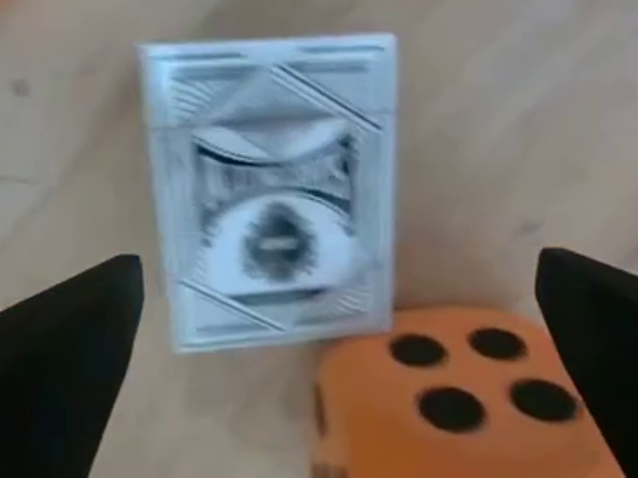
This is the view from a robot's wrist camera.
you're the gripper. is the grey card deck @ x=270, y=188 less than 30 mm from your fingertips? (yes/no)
no
